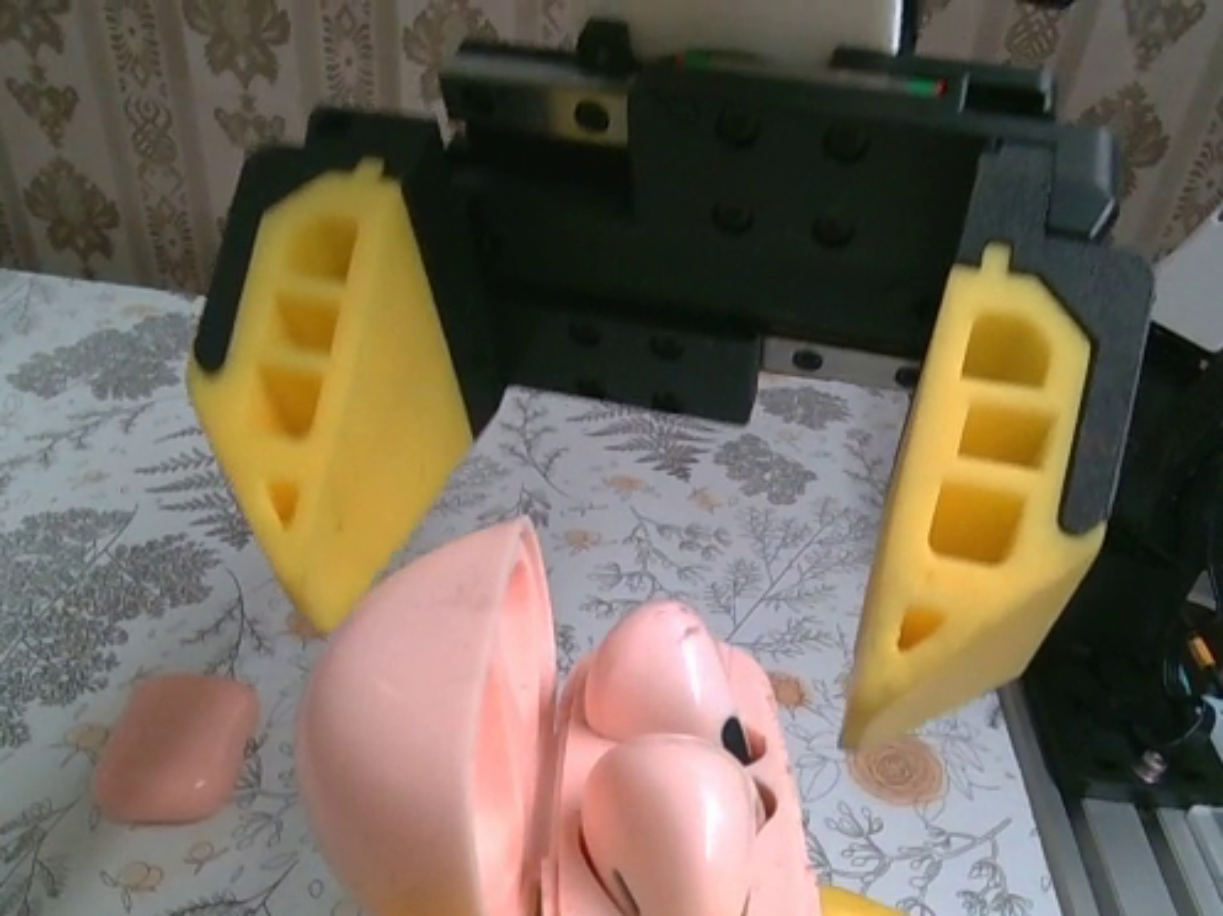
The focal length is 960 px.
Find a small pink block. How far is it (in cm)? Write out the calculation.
Pixel: (168, 764)
Endpoints: (149, 822), (201, 676)
Size in the image = √((201 - 149)² + (822 - 676)²) = 155 px
True size ≈ 5.5 cm
Distance = focal length · true size / size in the image = 960 · 5.5 / 155 = 34.1 cm
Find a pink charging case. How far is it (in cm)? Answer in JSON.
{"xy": [441, 757], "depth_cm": 6.1}
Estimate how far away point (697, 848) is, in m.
0.064
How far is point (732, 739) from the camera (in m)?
0.084
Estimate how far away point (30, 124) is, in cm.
65.3
